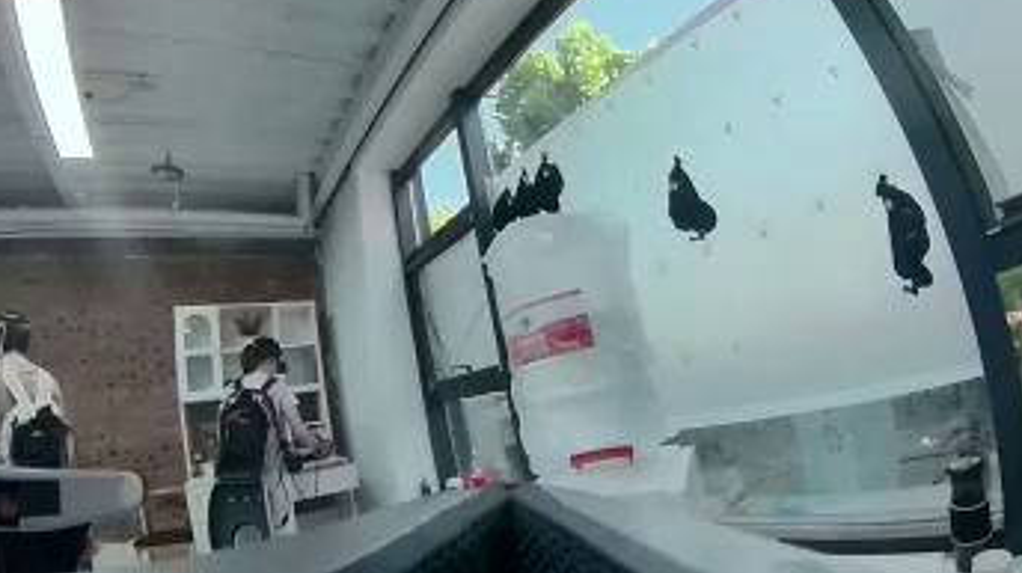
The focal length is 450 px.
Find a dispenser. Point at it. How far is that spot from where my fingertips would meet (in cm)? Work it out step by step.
Where the fingertips would meet: at (481, 484), depth ≈ 10.7 cm
Dispenser: at (577, 393), depth ≈ 71.9 cm
Ahead = object depth − fingertip depth = 71.9 − 10.7 = 61.2 cm
Right of the fingertips ≈ 12.0 cm
Down from the fingertips ≈ 14.4 cm
Distance = √(ahead² + right² + down²) = √(61.2² + 12.0² + 14.4²) = 64.0 cm
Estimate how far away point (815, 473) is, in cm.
106.0
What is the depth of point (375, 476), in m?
2.90
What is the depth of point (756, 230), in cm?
118.9
